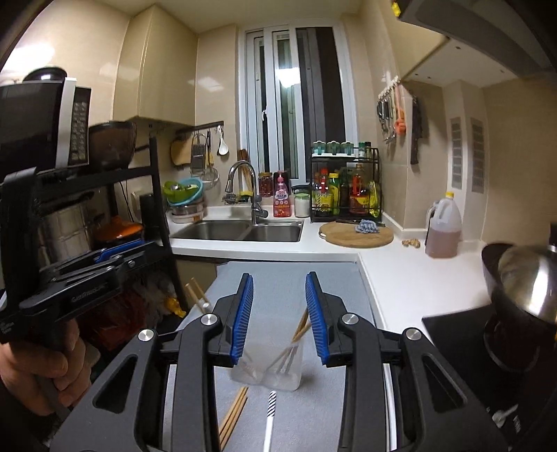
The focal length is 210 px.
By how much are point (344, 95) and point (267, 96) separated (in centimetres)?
51.5

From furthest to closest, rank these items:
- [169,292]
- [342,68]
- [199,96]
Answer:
[199,96]
[342,68]
[169,292]

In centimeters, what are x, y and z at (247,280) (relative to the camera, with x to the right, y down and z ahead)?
(-1.7, 2.9, 11.3)

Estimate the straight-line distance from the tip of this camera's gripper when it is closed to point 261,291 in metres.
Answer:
0.538

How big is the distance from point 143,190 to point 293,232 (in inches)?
36.86

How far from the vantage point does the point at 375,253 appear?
73.4 cm

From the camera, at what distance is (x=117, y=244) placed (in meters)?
0.639

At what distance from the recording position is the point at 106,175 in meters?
0.503

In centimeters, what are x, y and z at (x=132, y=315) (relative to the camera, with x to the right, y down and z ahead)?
(-61.6, 36.9, 68.9)

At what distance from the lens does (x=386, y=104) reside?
0.827 meters

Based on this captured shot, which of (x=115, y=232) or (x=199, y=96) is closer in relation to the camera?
(x=115, y=232)

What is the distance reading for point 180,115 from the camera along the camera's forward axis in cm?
110.7

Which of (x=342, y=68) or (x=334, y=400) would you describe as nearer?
(x=334, y=400)

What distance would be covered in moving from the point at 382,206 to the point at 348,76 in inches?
34.59

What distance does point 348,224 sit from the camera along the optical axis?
1.030 m

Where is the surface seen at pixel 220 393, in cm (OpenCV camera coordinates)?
(-10.8, 31.1, 30.2)

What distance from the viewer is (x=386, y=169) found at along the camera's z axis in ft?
3.222

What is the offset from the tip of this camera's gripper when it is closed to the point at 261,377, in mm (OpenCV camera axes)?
(-32, 239, 192)

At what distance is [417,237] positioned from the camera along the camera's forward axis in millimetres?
782

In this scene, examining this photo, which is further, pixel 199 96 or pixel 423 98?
pixel 199 96

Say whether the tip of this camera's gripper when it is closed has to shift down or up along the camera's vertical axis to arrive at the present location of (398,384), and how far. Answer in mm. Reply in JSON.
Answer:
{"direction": "down", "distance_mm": 19}

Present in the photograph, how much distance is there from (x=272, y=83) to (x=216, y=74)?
399mm

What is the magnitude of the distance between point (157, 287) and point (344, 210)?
3.623 feet

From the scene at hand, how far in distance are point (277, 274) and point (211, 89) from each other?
4.229 ft

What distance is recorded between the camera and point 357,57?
987 mm

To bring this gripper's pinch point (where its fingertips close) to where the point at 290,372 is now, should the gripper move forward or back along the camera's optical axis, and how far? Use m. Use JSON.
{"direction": "forward", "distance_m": 0.173}

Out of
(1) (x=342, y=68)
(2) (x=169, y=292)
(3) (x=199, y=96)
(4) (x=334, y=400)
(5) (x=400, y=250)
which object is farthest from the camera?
(3) (x=199, y=96)
